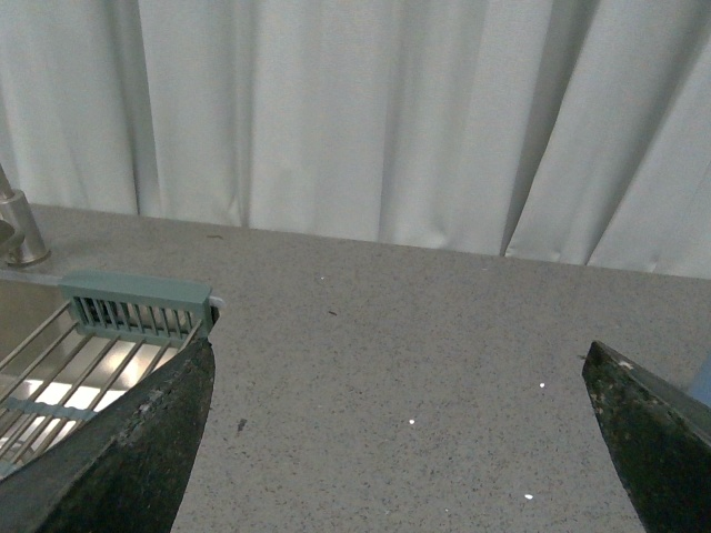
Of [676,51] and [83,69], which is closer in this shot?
[676,51]

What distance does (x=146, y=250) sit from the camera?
2.081ft

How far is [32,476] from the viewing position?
0.199 ft

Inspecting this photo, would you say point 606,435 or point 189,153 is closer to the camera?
point 606,435

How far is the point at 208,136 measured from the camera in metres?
0.629

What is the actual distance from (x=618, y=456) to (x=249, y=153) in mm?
631

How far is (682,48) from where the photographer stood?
50.9 centimetres

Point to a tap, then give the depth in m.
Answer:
[17,228], 0.567 m

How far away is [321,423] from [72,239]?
1.609 ft

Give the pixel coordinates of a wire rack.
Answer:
[68,373]

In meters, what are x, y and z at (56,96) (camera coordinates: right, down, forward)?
(-0.419, -0.249, 0.616)

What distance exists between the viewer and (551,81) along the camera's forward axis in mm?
544

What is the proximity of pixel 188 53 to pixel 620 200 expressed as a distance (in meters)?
0.615

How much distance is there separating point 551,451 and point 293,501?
0.232 metres

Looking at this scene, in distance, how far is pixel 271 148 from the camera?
2.060 ft

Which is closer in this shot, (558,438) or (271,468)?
(271,468)

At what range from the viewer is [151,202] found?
2.349 feet

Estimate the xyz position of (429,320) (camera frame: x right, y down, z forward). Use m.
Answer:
(0.090, 0.057, 0.537)

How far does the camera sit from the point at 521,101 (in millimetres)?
543
